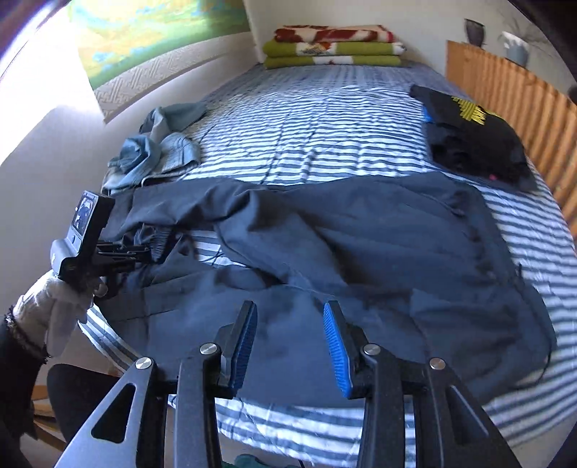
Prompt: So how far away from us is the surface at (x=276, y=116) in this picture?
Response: About 0.543 m.

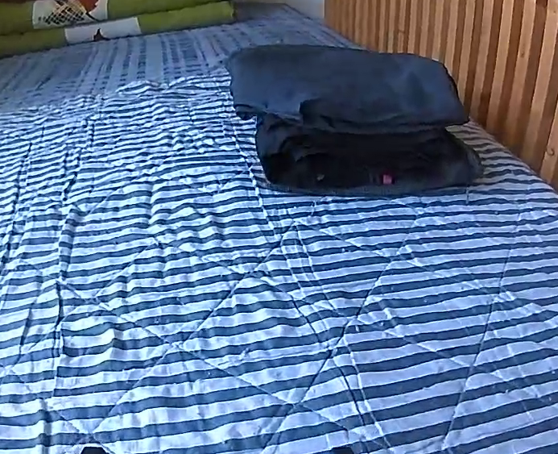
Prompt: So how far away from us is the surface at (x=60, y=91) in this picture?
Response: About 0.978 m.

